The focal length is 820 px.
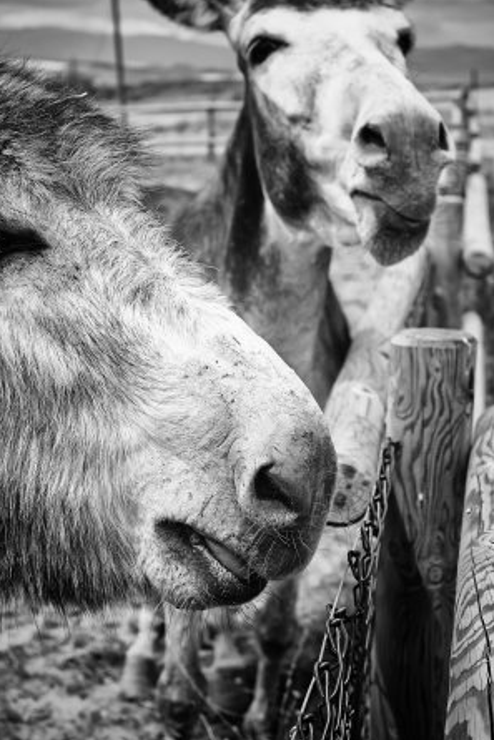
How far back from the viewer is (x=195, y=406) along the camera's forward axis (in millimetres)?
1372

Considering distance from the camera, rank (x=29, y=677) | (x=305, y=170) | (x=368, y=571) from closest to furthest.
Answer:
(x=368, y=571)
(x=305, y=170)
(x=29, y=677)

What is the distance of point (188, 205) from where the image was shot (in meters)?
3.95

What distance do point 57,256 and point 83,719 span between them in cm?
306

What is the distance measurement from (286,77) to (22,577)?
2.07m

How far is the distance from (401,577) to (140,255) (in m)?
1.14

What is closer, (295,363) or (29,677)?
(295,363)

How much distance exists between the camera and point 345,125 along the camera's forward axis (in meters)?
2.79

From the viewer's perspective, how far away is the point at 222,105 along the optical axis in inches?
772

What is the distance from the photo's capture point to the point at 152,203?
6.15ft

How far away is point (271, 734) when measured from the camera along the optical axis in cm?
345

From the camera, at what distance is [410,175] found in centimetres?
261

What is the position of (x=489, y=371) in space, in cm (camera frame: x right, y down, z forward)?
(211, 1, 723)

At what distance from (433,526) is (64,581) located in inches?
37.7

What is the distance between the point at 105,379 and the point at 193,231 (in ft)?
7.52

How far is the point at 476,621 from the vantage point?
1.32 m

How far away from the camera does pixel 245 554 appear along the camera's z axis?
1372 millimetres

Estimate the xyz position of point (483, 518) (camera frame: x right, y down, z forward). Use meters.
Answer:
(0.47, 0.29, 1.67)

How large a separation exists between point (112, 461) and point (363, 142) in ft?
5.33

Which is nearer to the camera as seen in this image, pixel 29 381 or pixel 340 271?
pixel 29 381

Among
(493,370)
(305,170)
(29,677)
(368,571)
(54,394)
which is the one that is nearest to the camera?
(54,394)

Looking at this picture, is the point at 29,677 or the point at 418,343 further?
the point at 29,677

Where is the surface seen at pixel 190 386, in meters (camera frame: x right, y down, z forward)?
(-0.10, 0.03, 1.39)
